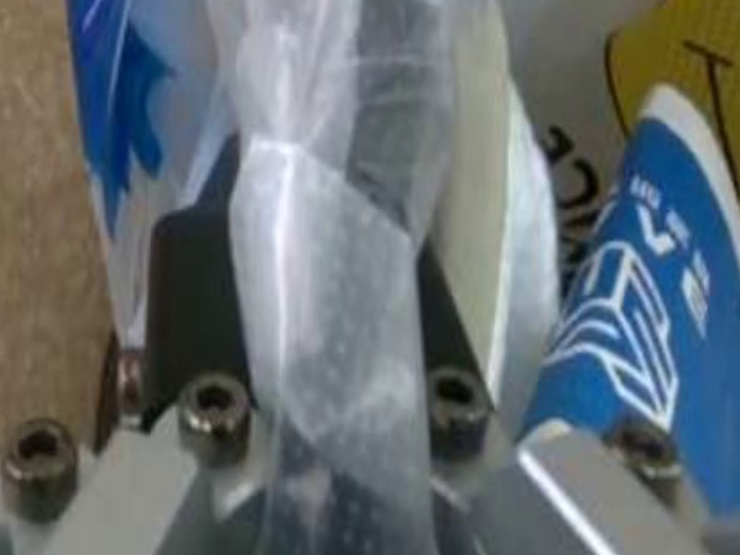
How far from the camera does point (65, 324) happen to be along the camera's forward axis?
0.365 metres

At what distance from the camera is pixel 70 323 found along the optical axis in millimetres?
366

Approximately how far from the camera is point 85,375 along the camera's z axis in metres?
0.364

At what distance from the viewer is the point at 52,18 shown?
39.5 centimetres

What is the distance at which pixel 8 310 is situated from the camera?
1.174ft
